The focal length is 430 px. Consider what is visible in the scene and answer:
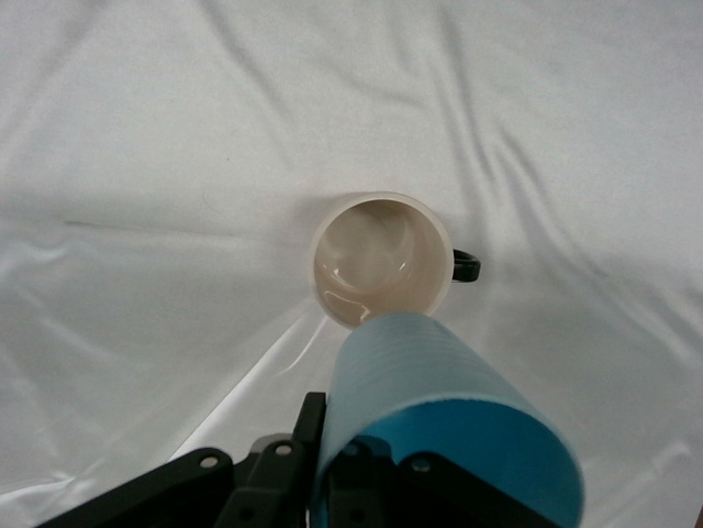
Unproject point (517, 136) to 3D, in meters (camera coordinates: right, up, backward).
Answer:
(0.134, 0.108, -0.349)

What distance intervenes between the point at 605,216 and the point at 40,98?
46.0cm

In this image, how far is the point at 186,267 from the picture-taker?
34.5 cm

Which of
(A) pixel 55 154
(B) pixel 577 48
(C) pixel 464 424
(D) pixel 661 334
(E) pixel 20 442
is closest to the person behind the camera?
(C) pixel 464 424

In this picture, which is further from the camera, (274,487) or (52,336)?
(52,336)

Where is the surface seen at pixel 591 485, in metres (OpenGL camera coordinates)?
(0.244, -0.224, -0.435)

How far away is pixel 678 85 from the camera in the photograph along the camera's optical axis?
353 mm

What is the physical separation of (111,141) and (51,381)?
206 mm

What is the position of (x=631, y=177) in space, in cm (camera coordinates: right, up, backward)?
(24.0, 7.9, -36.6)

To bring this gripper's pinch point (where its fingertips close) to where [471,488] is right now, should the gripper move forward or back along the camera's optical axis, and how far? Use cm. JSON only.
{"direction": "back", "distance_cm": 6.4}

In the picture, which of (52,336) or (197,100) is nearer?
(197,100)

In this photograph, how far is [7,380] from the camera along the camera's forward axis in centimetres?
34.9

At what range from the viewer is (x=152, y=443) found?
0.375 meters

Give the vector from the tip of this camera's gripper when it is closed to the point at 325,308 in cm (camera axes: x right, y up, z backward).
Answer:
(-0.8, 3.7, -10.6)

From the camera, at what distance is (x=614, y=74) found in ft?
1.132

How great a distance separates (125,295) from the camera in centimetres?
34.4

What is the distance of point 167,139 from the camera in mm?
322

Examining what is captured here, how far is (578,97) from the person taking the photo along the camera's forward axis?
34.6 cm

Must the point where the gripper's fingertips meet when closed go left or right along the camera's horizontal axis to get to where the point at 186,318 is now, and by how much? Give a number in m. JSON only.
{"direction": "left", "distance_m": 0.130}

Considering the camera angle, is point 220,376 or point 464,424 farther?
point 220,376

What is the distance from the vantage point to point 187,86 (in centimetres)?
31.5

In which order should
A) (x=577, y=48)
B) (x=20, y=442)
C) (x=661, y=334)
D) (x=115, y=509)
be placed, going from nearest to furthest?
1. (x=115, y=509)
2. (x=577, y=48)
3. (x=20, y=442)
4. (x=661, y=334)

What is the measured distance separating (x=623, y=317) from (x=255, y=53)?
15.49 inches

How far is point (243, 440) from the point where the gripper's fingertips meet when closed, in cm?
25.5

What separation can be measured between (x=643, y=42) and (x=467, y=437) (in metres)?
0.357

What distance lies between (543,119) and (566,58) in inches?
1.92

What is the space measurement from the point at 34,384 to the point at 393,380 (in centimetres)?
36.6
